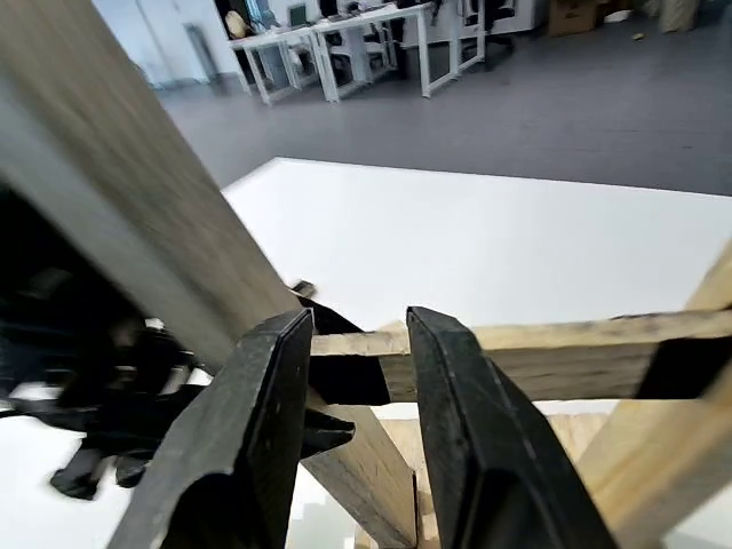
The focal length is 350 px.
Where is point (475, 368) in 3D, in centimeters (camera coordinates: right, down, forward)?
(2.2, 1.4, 6.8)

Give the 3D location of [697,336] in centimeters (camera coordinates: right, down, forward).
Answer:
(8.0, 1.0, 8.2)

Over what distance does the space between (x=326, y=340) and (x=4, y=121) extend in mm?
93

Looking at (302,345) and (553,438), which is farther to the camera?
(302,345)

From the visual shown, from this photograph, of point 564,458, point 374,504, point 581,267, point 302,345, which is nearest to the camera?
point 564,458

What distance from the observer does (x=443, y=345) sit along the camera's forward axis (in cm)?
7.4

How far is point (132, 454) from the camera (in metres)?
0.14

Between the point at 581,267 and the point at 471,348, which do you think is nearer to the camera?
the point at 471,348

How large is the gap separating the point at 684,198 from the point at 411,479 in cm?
36.9

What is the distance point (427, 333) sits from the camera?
81mm

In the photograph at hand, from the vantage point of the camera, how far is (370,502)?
162mm

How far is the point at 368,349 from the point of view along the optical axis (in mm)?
105

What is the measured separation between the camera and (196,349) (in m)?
0.11

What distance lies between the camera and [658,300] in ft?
0.85

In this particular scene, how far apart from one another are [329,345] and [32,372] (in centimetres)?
10.1

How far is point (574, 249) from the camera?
12.61 inches

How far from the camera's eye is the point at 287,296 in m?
0.13

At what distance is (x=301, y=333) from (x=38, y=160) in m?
0.07

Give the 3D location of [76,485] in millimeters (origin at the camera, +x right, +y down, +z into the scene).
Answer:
(-110, 73, 132)

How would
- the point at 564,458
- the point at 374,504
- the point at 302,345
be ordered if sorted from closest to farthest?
1. the point at 564,458
2. the point at 302,345
3. the point at 374,504

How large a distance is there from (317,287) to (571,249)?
0.824 feet

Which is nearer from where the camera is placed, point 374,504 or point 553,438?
point 553,438

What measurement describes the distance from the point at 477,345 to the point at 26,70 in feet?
0.36
